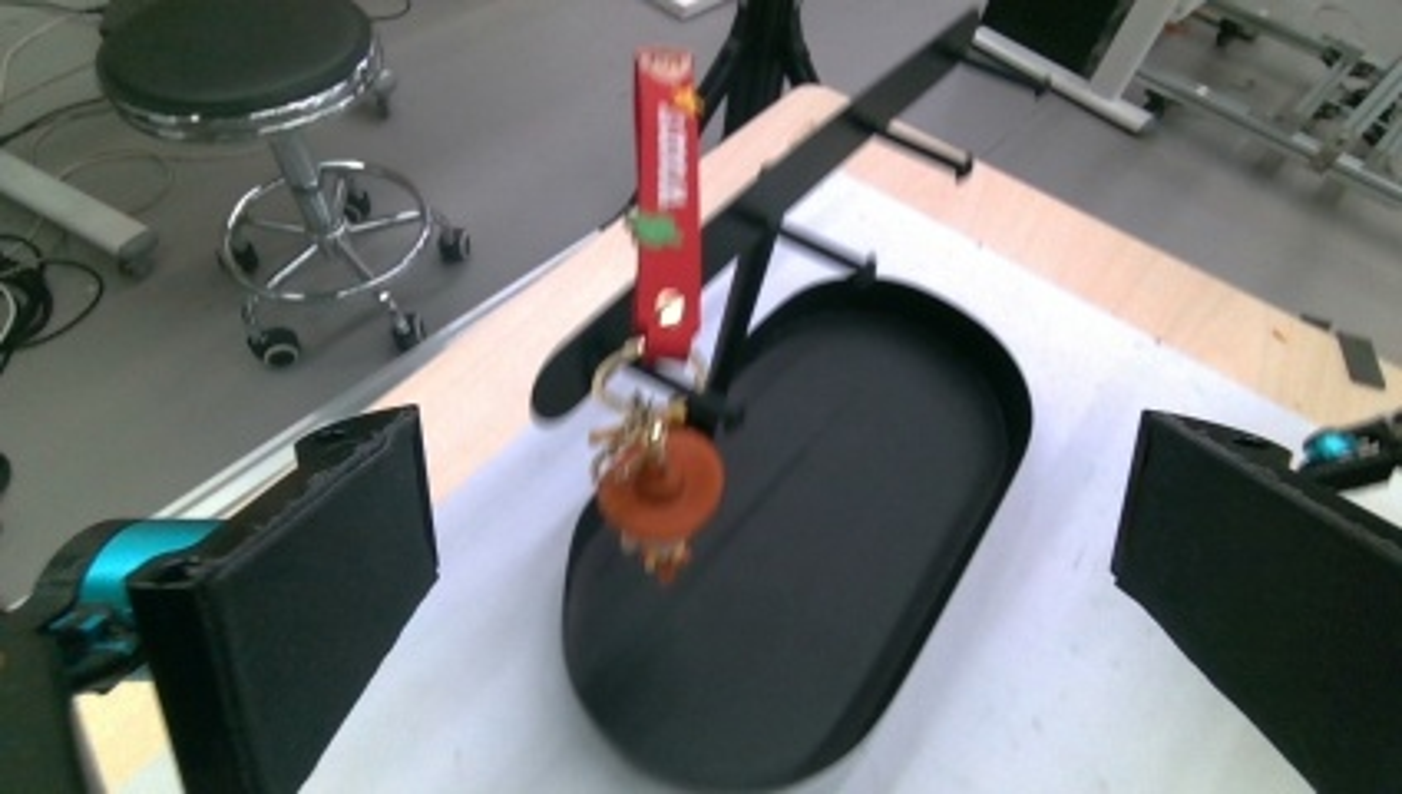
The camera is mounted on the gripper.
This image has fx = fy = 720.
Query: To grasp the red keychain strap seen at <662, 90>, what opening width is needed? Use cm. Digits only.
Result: 1.6
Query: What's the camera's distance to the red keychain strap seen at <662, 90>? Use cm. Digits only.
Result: 20.8
